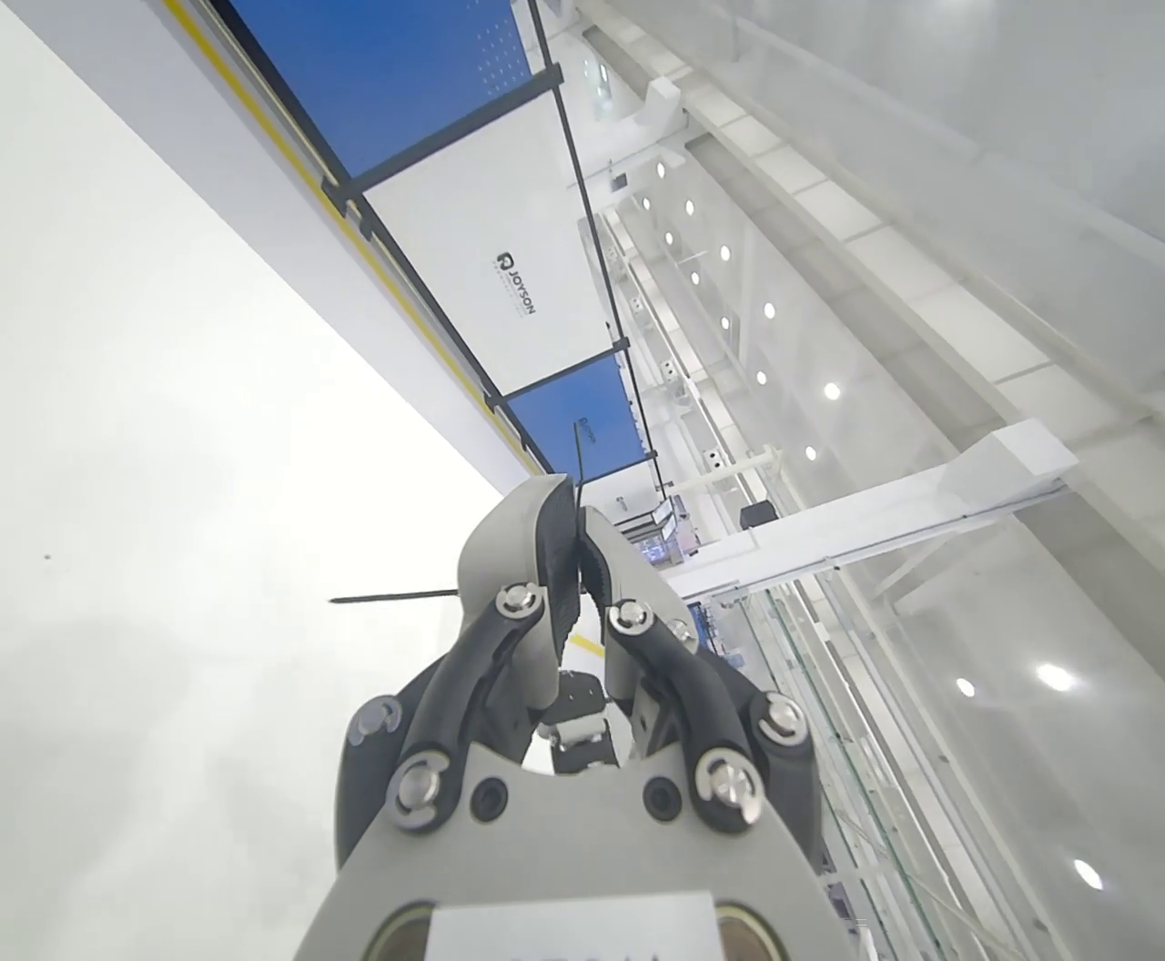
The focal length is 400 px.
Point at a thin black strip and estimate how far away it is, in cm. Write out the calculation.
Pixel: (548, 78)
Edges: (333, 199), (561, 72)
Apparent size = sqrt((561 - 333)^2 + (199 - 72)^2) = 261 px
Physical size: about 108.1 cm
Depth = focal length * physical size / apparent size = 400 * 108.1 / 261 = 165.7 cm
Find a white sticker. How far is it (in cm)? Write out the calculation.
Pixel: (649, 925)
Edges: (430, 926), (716, 926)
Apparent size = 716 - 430 = 286 px
Physical size: about 3.4 cm
Depth = focal length * physical size / apparent size = 400 * 3.4 / 286 = 4.8 cm
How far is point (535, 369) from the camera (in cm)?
259.2
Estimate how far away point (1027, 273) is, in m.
2.97
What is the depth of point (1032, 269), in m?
2.93
